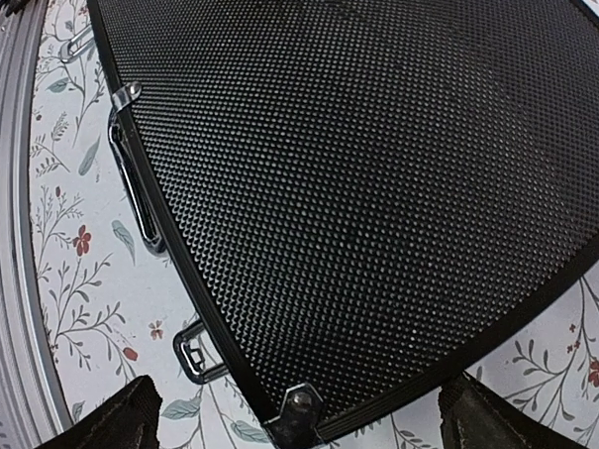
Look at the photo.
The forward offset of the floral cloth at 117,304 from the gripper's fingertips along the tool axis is 8 centimeters.
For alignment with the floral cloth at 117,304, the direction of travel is left.
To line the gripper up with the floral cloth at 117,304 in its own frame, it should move 11 centimeters left and 3 centimeters down.
